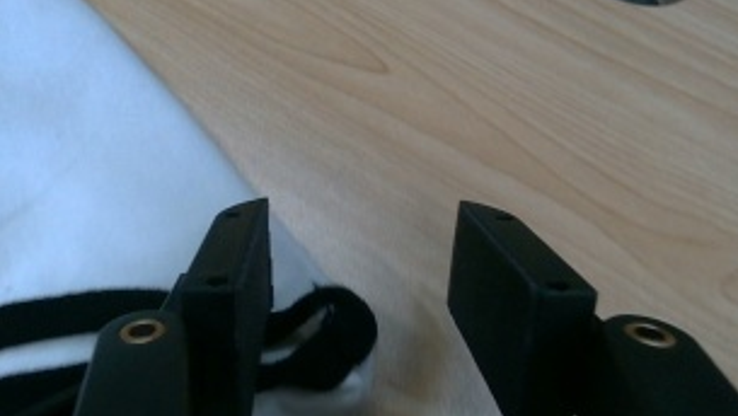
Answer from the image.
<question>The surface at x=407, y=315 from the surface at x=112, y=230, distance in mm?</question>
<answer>63 millimetres</answer>
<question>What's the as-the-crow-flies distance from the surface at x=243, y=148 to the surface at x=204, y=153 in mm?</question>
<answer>15 millimetres</answer>
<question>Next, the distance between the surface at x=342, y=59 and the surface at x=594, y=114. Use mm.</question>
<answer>73 millimetres</answer>
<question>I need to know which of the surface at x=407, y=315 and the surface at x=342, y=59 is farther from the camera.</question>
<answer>the surface at x=342, y=59</answer>
